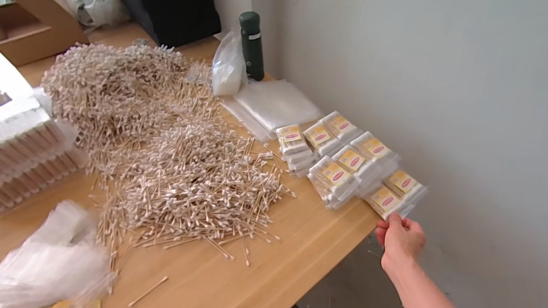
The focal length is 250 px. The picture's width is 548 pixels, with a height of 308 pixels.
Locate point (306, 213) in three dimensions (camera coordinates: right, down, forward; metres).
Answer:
(0.066, 0.123, 0.507)

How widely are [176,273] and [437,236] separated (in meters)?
0.671

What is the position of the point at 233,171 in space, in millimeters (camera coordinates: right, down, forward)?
(-85, 36, 517)

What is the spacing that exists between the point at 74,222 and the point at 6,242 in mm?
202

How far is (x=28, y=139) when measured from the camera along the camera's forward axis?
463 mm

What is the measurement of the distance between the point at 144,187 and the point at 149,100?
29.9 cm

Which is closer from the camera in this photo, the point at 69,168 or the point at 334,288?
the point at 69,168

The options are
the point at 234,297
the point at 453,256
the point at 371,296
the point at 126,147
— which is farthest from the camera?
the point at 371,296

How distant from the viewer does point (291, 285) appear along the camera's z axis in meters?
0.424

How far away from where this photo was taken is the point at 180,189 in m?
0.491

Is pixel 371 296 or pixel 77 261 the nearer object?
pixel 77 261

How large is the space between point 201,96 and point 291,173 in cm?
36.9

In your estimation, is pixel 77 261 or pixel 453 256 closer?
pixel 77 261

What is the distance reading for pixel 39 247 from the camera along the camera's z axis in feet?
1.416

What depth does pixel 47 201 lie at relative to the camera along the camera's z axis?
55.1 centimetres

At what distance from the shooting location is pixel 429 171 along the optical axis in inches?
25.82

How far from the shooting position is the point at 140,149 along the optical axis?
0.600 m

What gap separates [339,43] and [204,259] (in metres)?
0.667

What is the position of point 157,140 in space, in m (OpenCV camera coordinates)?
(-0.277, -0.032, 0.589)

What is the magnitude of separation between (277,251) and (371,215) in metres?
0.201

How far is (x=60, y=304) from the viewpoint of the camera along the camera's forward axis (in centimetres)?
39.8

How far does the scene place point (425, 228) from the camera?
706 mm

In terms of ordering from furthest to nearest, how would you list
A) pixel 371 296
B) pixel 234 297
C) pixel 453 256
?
pixel 371 296, pixel 453 256, pixel 234 297
